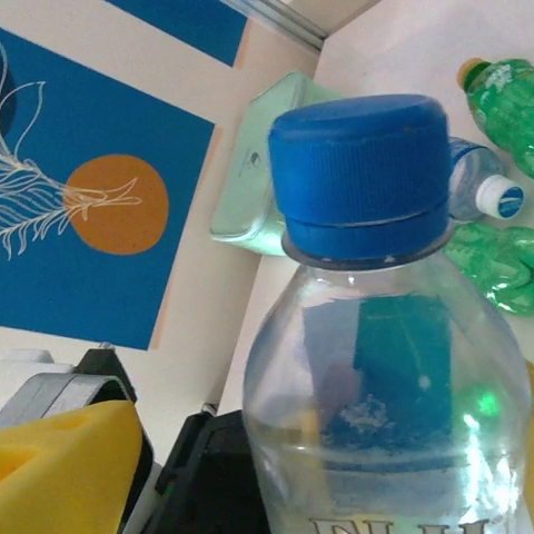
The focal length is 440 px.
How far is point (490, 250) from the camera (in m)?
0.298
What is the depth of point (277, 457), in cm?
7.9
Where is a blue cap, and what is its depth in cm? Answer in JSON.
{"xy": [361, 167], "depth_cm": 6.5}
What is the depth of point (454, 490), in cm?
7.2
